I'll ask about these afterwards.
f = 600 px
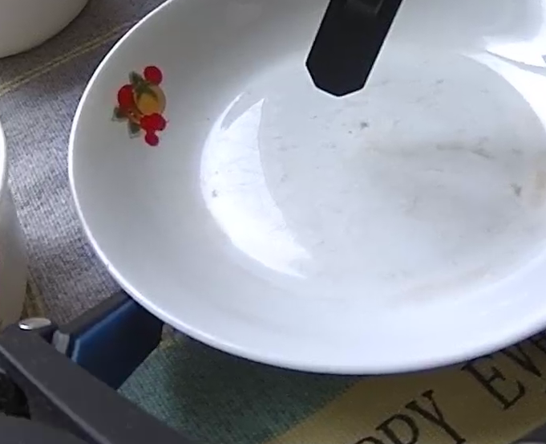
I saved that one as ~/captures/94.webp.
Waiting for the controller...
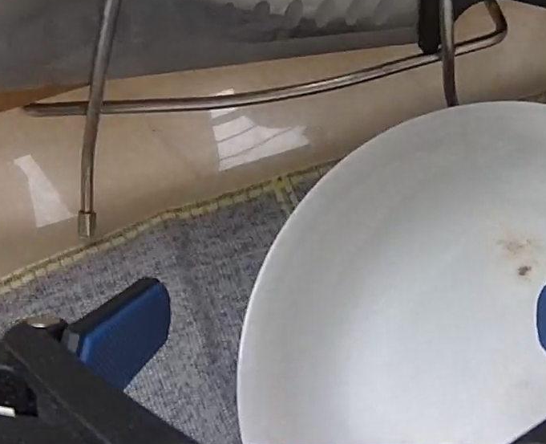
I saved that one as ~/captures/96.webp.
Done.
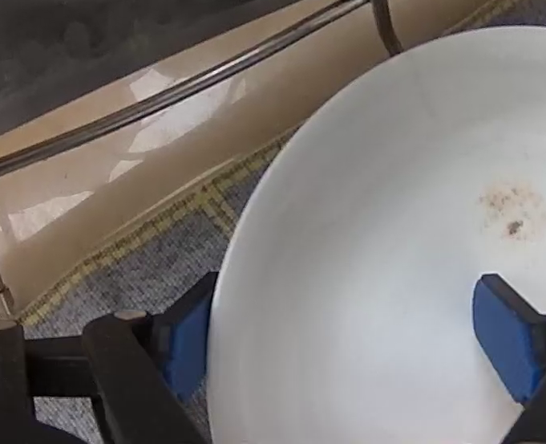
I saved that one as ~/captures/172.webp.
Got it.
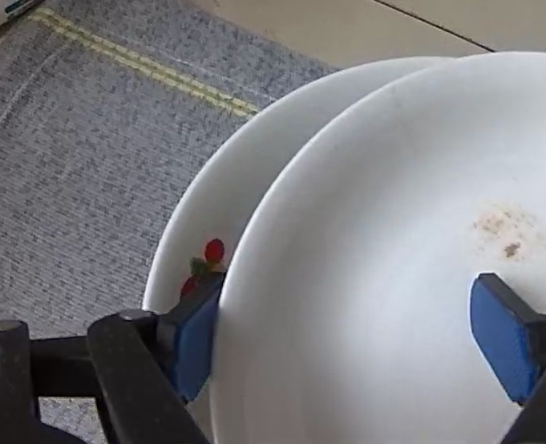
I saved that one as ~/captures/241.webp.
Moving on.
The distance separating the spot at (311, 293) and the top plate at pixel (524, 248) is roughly 0.063 meters.
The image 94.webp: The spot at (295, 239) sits 0.169 meters from the camera.
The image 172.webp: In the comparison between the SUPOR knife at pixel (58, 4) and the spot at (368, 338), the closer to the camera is the SUPOR knife at pixel (58, 4).
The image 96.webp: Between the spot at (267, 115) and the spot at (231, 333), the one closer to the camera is the spot at (231, 333).
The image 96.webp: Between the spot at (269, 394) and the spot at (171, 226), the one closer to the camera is the spot at (269, 394).
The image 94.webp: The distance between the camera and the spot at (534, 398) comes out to 0.139 meters.
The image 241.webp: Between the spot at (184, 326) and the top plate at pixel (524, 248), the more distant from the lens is the top plate at pixel (524, 248).
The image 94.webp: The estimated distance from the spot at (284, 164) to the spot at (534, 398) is 0.100 meters.
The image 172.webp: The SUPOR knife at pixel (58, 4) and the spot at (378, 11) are 0.081 meters apart.
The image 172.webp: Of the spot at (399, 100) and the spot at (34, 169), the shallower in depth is the spot at (399, 100).
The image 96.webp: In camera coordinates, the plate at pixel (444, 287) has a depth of 0.192 meters.
